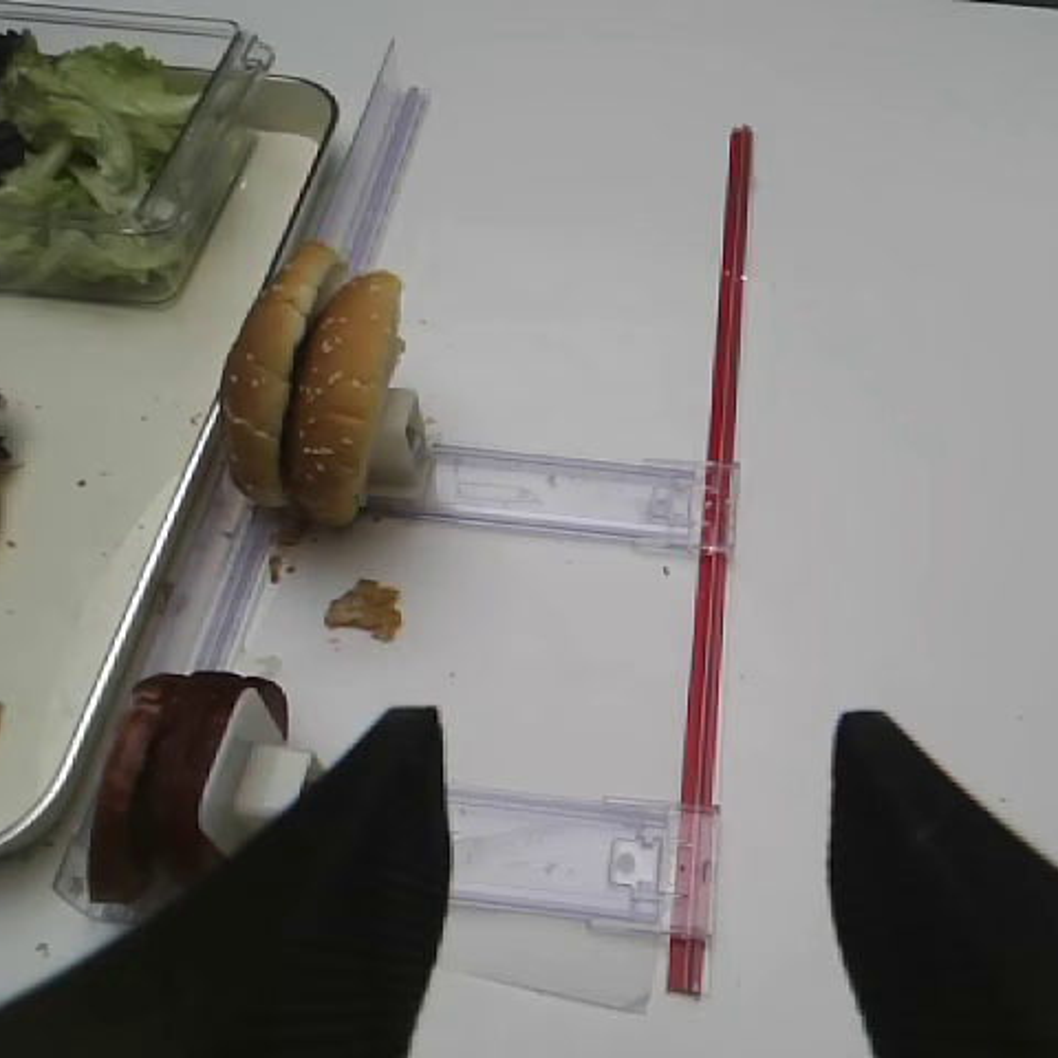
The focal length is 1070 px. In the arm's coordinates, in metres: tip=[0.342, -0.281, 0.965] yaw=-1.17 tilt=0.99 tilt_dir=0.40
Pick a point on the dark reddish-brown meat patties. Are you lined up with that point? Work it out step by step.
Dark reddish-brown meat patties: at (168, 761)
Where the gripper would land if it went straight down: (624, 1033)
Offset right in the picture ≈ -0.119 m
Offset up in the picture ≈ 0.053 m
Picture right, in the arm's axes = (cos(yaw), sin(yaw)) = (cos(-1.17), sin(-1.17)) = (0.390, -0.921)
Picture up, in the arm's axes = (-sin(yaw), cos(yaw)) = (0.921, 0.390)
Move = offset right × picture right + offset up × picture up = -0.119 × (0.390, -0.921) + 0.053 × (0.921, 0.390) = (0.002, 0.130) m
Target = tip + move = (0.342, -0.281) + (0.002, 0.130) = (0.344, -0.151) m
Length of the move = √(0.002² + 0.130²) = 0.130 m
Lined up (within 0.02 m)? 0.130 ≥ 0.02, so no
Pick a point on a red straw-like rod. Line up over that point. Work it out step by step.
Red straw-like rod: at (710, 530)
Where the gripper would land if it went straight down: (624, 1033)
Offset right in the picture ≈ 0.030 m
Offset up in the picture ≈ 0.165 m
Picture right, in the arm's axes = (cos(yaw), sin(yaw)) = (cos(-1.17), sin(-1.17)) = (0.390, -0.921)
Picture up, in the arm's axes = (-sin(yaw), cos(yaw)) = (0.921, 0.390)
Move = offset right × picture right + offset up × picture up = 0.030 × (0.390, -0.921) + 0.165 × (0.921, 0.390) = (0.164, 0.037) m
Target = tip + move = (0.342, -0.281) + (0.164, 0.037) = (0.506, -0.244) m
Length of the move = √(0.164² + 0.037²) = 0.168 m
Lined up already (within 0.02 m)? 0.168 ≥ 0.02, so no
